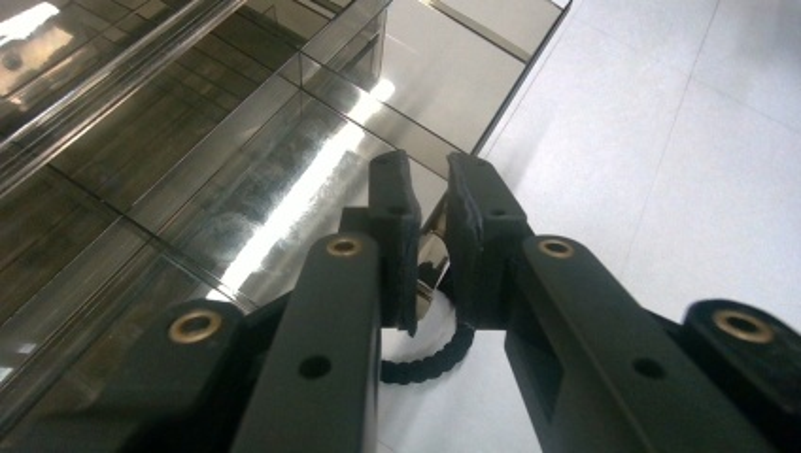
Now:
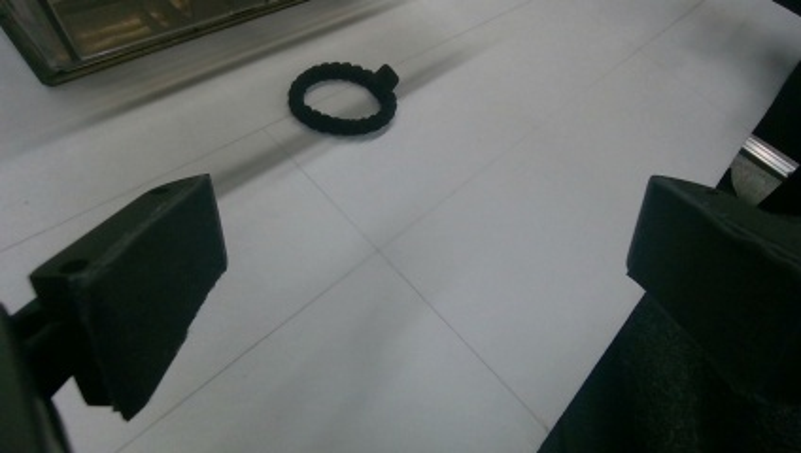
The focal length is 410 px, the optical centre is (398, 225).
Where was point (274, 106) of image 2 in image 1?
hidden
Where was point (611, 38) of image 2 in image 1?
[656, 72]
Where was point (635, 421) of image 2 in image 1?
out of view
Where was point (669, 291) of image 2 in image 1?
on the gripper
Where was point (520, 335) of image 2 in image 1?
out of view
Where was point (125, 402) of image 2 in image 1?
on the gripper
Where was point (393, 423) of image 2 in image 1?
out of view
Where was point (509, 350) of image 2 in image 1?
out of view
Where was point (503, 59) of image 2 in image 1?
[558, 161]
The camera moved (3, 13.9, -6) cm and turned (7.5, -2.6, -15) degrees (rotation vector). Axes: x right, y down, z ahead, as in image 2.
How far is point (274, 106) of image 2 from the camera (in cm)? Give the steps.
In image 1: hidden, so can't triangulate
Estimated depth ≈ 22.5 cm
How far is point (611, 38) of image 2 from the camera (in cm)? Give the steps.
In image 1: (656, 72)
Lens distortion: small
With the camera's turn undone = (656, 72) rotated by (-7.5, 2.6, 15) degrees = (699, 200)
Parallax in y = 200 - 38 = 162 px
Pixels from centre = 200 - 225 = -25 px
Depth = (focal length · move down - pixels from centre · move ahead) / parallax = (410 · 13.9 - (-25) · (-6)) / 162 = (5699 - 150) / 162 = 5549 / 162 = 34.3 cm
